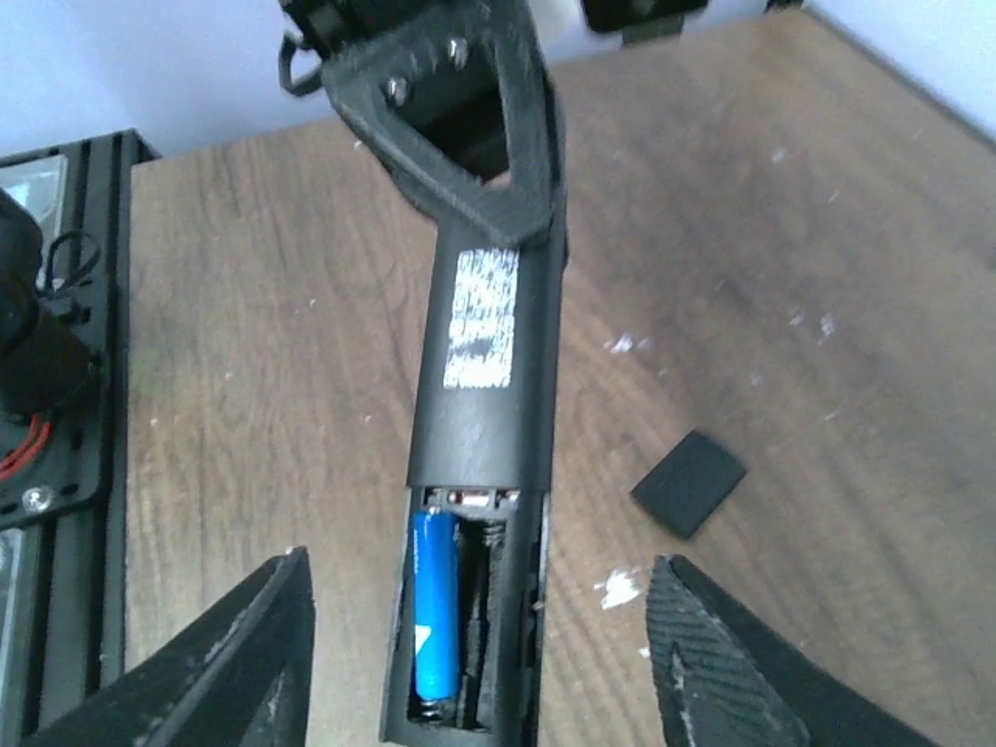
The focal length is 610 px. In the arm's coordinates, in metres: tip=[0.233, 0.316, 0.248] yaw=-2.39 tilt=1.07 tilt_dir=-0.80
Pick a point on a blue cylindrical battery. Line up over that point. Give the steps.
Blue cylindrical battery: at (433, 528)
Going straight down, the gripper lands at: (512, 662)
Offset right in the image ≈ -0.018 m
Offset up in the image ≈ 0.026 m
Image right, in the arm's axes = (cos(yaw), sin(yaw)) = (cos(-2.39), sin(-2.39)) = (-0.731, -0.683)
Image up, in the arm's axes = (-sin(yaw), cos(yaw)) = (0.683, -0.731)
Move = offset right × image right + offset up × image up = -0.018 × (-0.731, -0.683) + 0.026 × (0.683, -0.731) = (0.031, -0.007) m
Target = tip + move = (0.233, 0.316) + (0.031, -0.007) = (0.264, 0.309) m
Distance to move = √(0.031² + (-0.007)²) = 0.032 m
Lined up before the move (within 0.02 m)? 0.032 ≥ 0.02, so no
